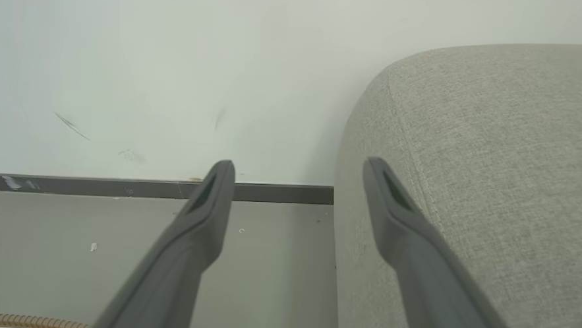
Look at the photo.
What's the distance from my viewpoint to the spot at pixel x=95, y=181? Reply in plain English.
Relative to the camera, the spot at pixel x=95, y=181 sits at a depth of 601 mm.

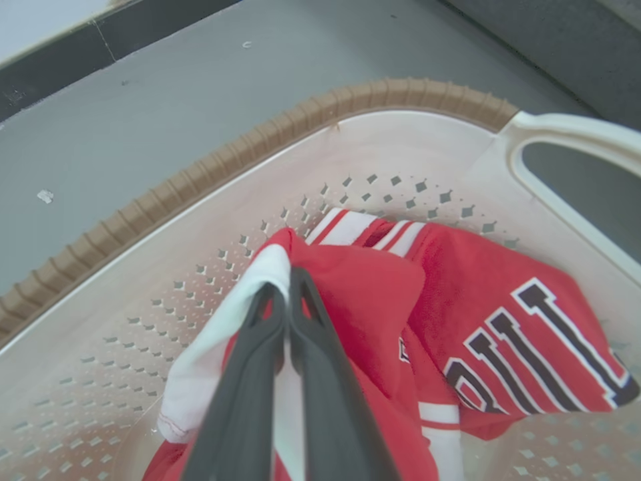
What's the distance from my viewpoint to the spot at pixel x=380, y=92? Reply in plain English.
Relative to the camera, the spot at pixel x=380, y=92 sits at a depth of 126 mm.

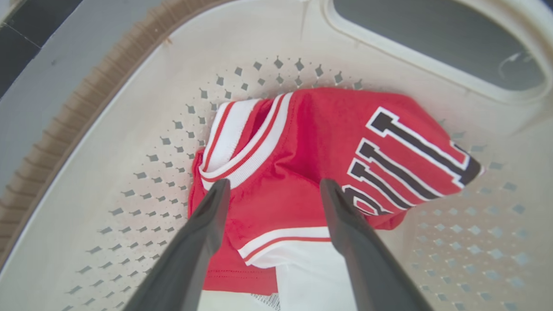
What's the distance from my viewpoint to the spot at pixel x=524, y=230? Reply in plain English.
Relative to the camera, the spot at pixel x=524, y=230 sits at a depth of 108 mm.

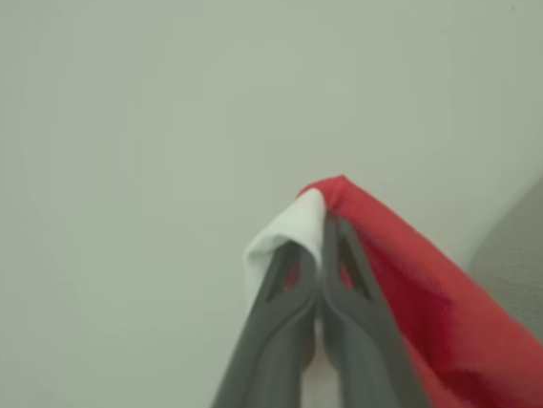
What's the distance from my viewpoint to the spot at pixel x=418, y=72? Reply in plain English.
Relative to the camera, the spot at pixel x=418, y=72 sits at a depth of 649 mm.

